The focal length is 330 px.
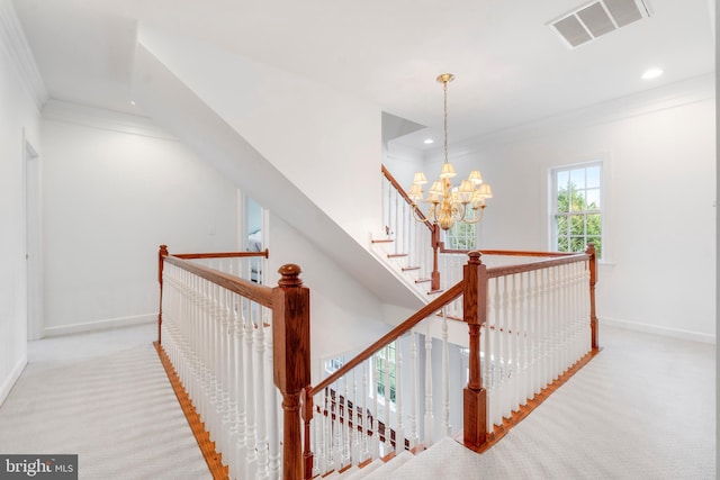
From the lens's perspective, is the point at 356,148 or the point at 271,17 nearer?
the point at 271,17

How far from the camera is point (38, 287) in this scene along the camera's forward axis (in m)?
3.63

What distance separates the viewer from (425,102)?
12.5 ft

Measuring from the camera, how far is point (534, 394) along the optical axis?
224 cm

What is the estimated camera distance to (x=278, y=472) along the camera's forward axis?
1200 mm

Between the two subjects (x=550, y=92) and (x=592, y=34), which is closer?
(x=592, y=34)

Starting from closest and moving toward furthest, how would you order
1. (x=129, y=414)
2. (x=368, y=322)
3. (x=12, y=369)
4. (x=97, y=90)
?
(x=129, y=414) → (x=12, y=369) → (x=97, y=90) → (x=368, y=322)

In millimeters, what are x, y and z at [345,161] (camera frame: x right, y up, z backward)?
(-146, 817, -3408)

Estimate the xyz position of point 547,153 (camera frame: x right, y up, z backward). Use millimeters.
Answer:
(2544, 1177, -4465)

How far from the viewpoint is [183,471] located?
1615 millimetres

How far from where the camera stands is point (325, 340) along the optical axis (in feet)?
14.4

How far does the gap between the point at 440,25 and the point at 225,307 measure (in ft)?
7.98

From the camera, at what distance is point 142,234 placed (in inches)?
169

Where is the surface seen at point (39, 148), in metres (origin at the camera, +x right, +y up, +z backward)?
(-3.52, 1.00, -3.62)

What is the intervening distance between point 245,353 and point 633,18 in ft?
11.1

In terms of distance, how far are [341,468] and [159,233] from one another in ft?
12.1

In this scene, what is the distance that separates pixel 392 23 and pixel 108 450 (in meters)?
3.23

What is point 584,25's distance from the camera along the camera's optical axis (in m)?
2.47

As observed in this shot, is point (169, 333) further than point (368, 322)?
No

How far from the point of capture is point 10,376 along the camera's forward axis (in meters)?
2.47

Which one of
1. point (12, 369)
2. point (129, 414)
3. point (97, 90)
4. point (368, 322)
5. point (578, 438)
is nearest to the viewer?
point (578, 438)

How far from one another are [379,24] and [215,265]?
310 cm

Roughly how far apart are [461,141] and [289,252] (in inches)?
132
